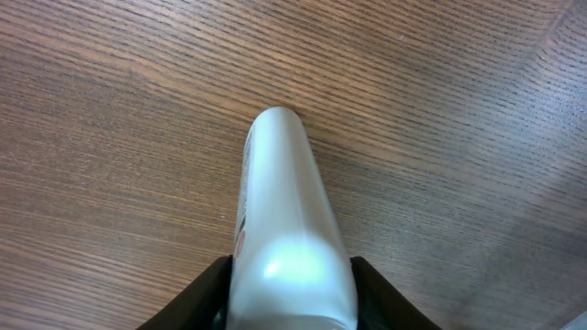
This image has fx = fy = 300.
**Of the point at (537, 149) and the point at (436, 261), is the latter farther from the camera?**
Yes

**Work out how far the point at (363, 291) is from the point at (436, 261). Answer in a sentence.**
The Euclidean distance from the point at (363, 291) to the point at (436, 261) measures 14 cm.

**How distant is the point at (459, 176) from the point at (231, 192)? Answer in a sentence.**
Between the point at (231, 192) and the point at (459, 176), the distance is 12 cm.

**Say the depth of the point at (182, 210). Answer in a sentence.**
The z-distance from the camera to the point at (182, 210) is 17 cm.

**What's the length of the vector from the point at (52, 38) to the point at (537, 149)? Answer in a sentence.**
As the crow flies, the point at (52, 38) to the point at (537, 149) is 24 cm.

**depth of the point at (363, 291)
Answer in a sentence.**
The camera is separated from the point at (363, 291) by 8 cm.

